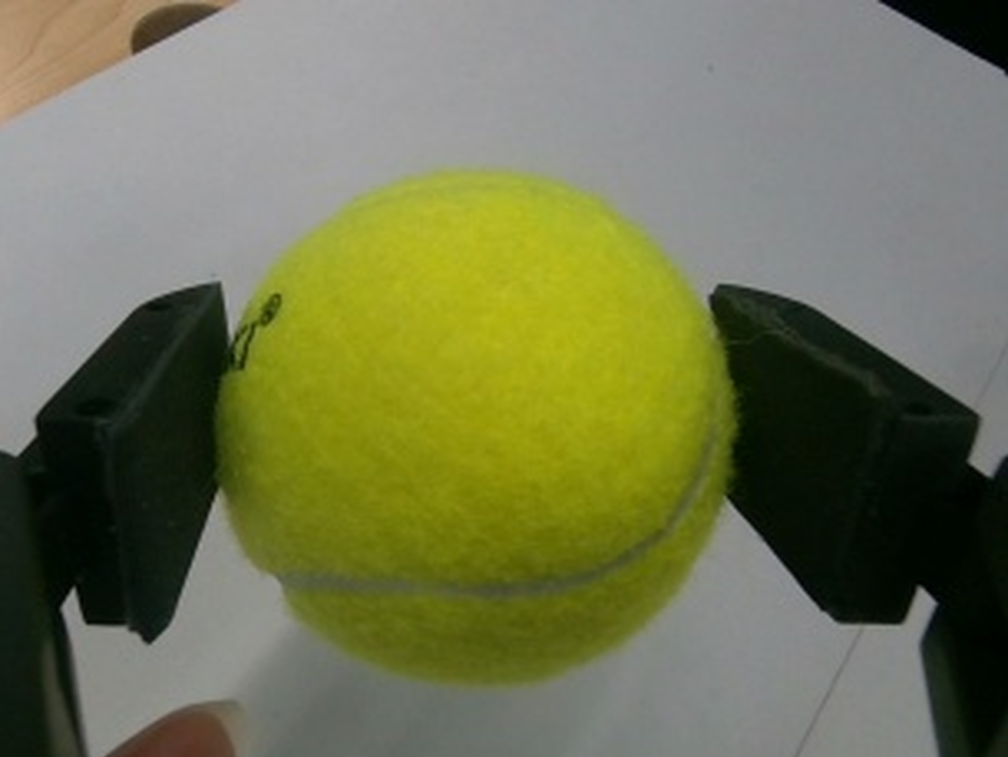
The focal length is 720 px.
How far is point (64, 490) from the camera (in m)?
0.077
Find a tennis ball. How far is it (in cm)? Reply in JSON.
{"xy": [477, 428], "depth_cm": 8.1}
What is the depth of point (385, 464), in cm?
8.3
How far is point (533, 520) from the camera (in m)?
0.081
